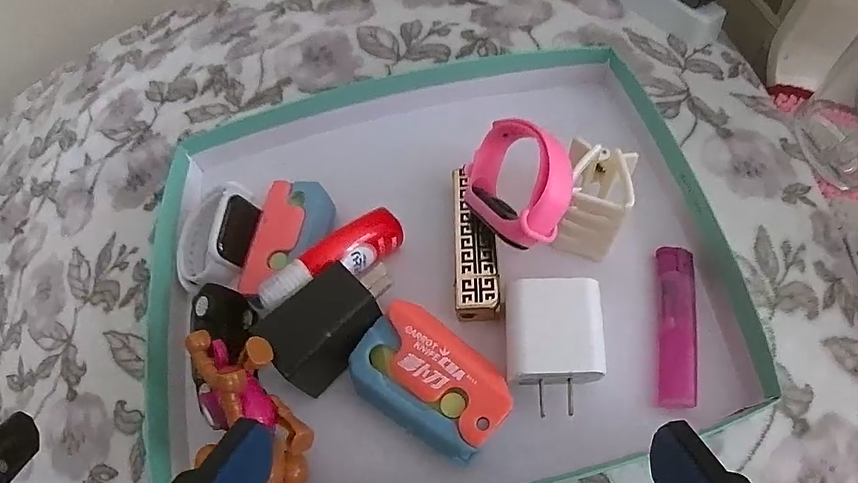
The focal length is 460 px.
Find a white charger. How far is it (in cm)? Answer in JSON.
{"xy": [554, 315], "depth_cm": 19.1}
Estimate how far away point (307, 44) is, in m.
0.322
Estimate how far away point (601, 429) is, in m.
0.197
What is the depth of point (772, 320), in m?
0.211
